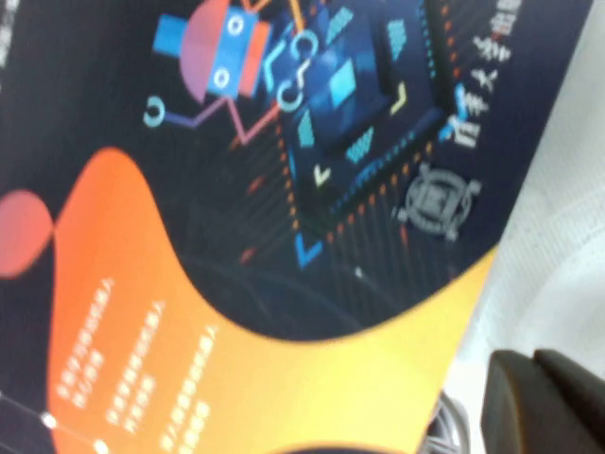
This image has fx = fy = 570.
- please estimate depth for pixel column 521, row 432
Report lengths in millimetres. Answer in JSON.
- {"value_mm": 89}
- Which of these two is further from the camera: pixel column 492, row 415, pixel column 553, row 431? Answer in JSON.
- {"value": "pixel column 492, row 415"}
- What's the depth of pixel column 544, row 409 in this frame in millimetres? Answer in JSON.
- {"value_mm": 91}
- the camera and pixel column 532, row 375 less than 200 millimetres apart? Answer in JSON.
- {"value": true}
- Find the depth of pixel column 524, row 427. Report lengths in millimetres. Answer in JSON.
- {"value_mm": 89}
